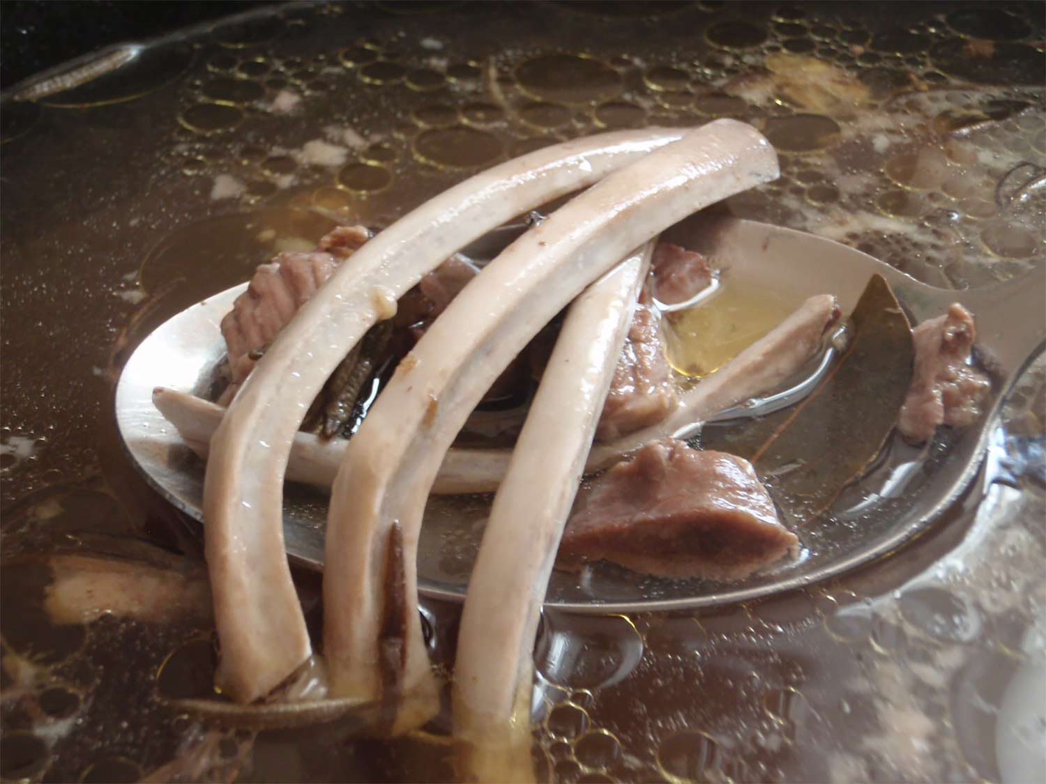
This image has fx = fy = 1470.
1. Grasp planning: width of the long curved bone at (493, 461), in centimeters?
Maybe 0.9 centimeters.
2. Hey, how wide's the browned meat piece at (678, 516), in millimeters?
About 15 millimeters.
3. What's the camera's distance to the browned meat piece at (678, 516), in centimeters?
Somewhere near 15.8 centimeters.
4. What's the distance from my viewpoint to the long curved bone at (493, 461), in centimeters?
About 16.6 centimeters.
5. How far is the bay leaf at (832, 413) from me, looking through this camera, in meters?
It's roughly 0.178 meters from the lens.
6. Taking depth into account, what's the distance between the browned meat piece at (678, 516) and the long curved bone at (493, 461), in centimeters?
2.2 centimeters
